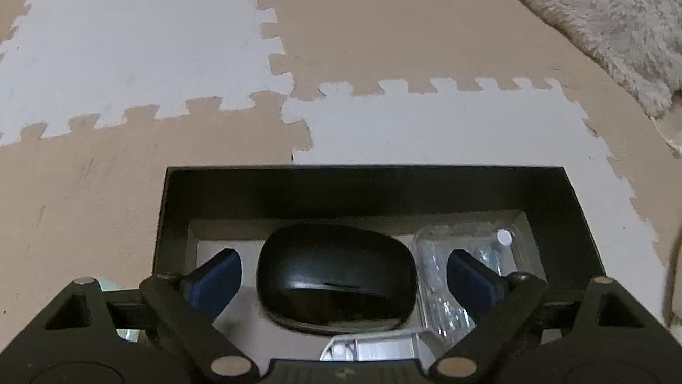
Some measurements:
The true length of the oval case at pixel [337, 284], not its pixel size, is 3.0 inches.
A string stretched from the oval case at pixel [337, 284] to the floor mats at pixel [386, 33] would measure 9.9 inches.
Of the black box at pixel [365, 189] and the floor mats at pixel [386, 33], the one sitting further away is the floor mats.
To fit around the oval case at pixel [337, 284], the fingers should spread 2.1 inches.
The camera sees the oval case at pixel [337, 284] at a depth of 6.6 inches.
